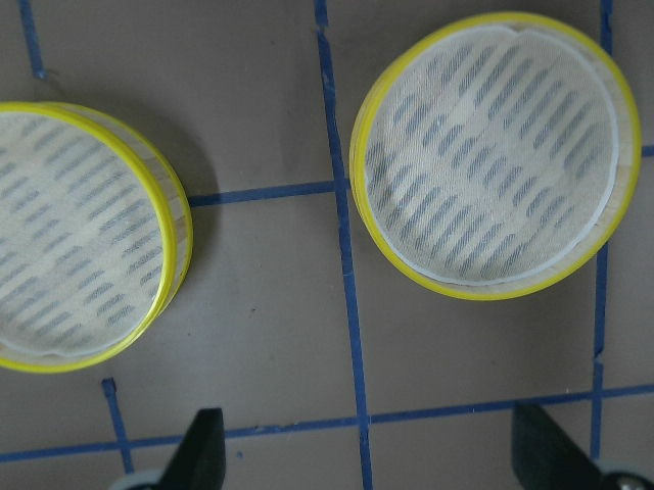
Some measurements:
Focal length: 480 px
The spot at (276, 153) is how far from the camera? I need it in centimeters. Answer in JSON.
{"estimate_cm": 42}
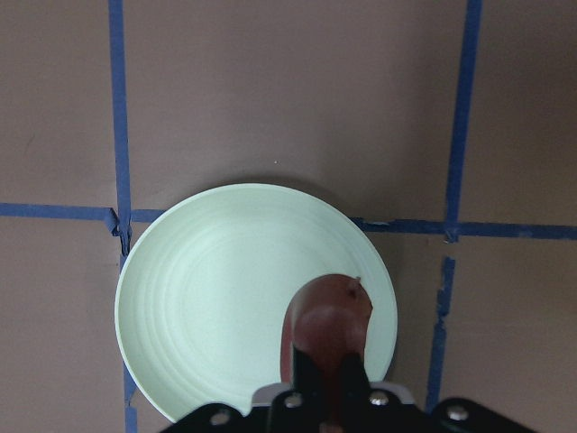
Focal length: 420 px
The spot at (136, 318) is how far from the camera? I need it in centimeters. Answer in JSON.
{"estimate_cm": 32}
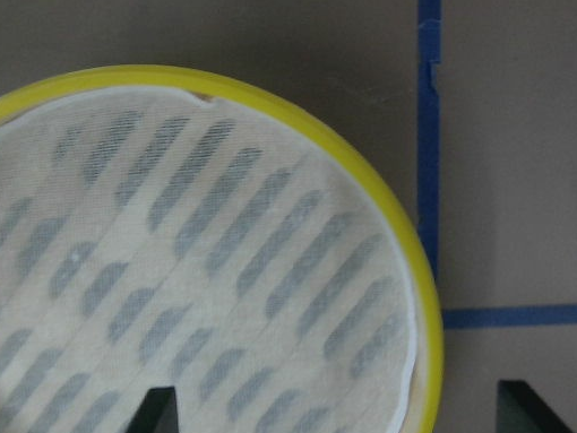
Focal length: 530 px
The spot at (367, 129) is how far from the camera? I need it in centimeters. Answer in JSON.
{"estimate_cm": 24}
